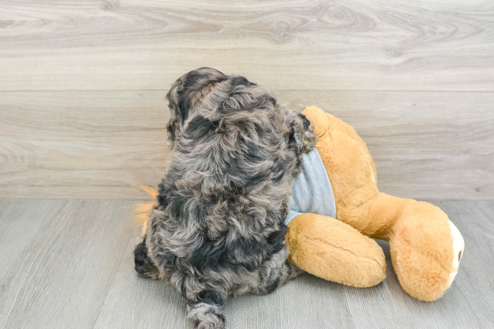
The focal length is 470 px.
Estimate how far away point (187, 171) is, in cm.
46.8
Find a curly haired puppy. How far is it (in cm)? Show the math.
Position in the image: (225, 192)
Edges: (204, 327), (241, 77)
Span in the image = √((241 - 204)² + (327 - 77)²) = 253 px
Actual span ≈ 25.6 cm
Distance from the camera = focal length × actual span / span in the image = 470 × 25.6 / 253 = 47.6 cm
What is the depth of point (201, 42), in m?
0.616
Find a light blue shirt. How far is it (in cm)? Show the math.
Position in the image: (312, 190)
Edges: (310, 212), (315, 148)
Span in the image = √((315 - 310)² + (212 - 148)²) = 64 px
Actual span ≈ 7.3 cm
Distance from the camera = focal length × actual span / span in the image = 470 × 7.3 / 64 = 53.6 cm
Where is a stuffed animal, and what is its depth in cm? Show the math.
Position in the image: (361, 217)
Edges: (142, 187), (454, 275)
Span in the image = √((454 - 142)² + (275 - 187)²) = 324 px
Actual span ≈ 36.2 cm
Distance from the camera = focal length × actual span / span in the image = 470 × 36.2 / 324 = 52.5 cm
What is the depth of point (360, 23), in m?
0.602
